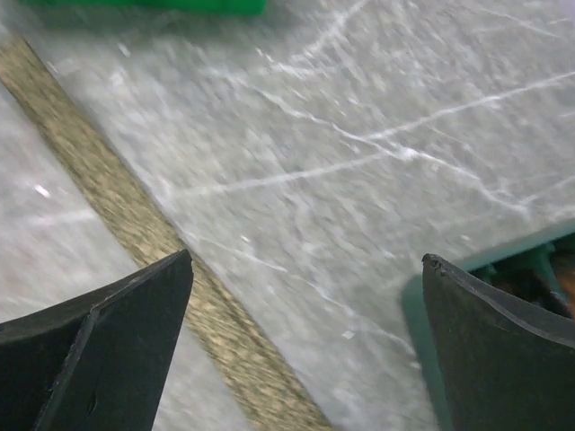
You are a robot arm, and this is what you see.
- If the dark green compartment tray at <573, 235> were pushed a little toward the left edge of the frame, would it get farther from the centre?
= no
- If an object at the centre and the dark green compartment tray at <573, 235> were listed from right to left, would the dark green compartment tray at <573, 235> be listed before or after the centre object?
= before
